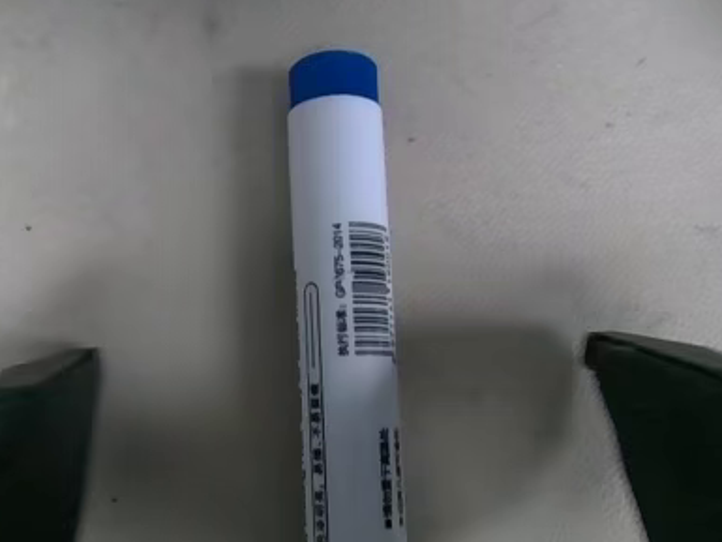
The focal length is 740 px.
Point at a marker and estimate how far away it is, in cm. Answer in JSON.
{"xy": [344, 377], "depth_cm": 9.8}
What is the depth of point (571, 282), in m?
0.113
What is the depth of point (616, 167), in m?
0.118
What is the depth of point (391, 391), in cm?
10.0
